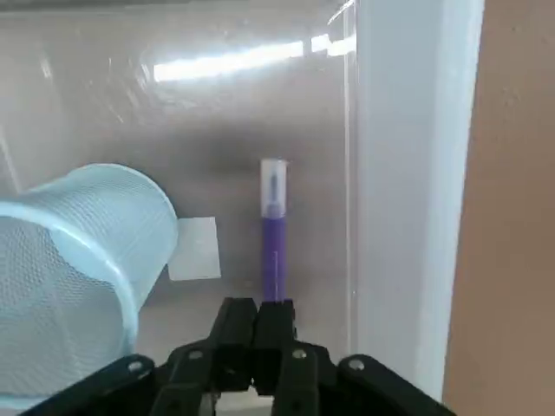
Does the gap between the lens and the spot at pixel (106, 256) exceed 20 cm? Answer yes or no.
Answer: No.
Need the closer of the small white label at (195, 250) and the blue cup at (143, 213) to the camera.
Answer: The blue cup.
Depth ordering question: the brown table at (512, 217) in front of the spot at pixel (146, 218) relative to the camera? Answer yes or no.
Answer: No.
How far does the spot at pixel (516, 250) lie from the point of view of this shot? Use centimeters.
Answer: 25.3 cm.
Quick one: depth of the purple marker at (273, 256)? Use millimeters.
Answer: 234 mm.
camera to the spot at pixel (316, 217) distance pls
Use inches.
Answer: 9.0 in.
